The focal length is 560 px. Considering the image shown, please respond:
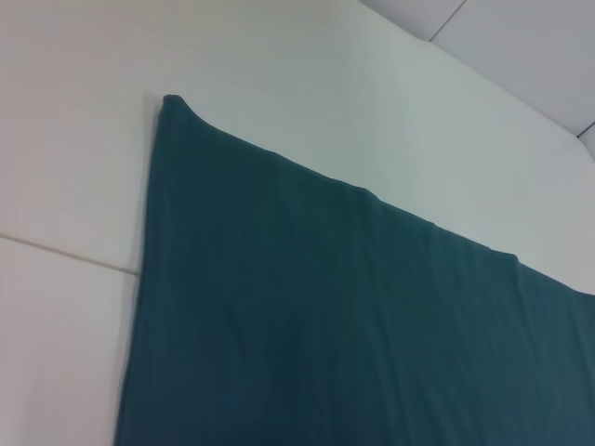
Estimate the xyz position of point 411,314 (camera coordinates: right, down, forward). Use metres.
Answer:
(0.087, 0.064, 0.410)

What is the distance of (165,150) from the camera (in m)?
0.36

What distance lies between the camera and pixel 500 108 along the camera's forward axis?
0.84 meters

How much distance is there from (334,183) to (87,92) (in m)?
0.20

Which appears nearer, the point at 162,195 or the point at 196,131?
the point at 162,195

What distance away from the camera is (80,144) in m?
0.33

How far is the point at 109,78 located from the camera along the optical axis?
0.38 m

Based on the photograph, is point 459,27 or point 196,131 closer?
point 196,131

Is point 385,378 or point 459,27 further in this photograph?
point 459,27

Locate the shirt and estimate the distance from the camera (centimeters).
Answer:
[353,325], 36.8 centimeters

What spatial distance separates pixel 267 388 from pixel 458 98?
1.924 feet

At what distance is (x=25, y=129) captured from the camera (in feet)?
1.03

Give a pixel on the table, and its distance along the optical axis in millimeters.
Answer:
(65, 254), 282 millimeters

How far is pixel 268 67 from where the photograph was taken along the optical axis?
517mm

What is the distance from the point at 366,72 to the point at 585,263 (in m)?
0.34

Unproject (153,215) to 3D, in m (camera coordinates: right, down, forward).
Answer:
(-0.079, -0.007, 0.326)

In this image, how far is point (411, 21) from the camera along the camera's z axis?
0.81 meters

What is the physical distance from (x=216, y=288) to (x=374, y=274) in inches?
5.50

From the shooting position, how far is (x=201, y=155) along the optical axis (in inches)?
14.93
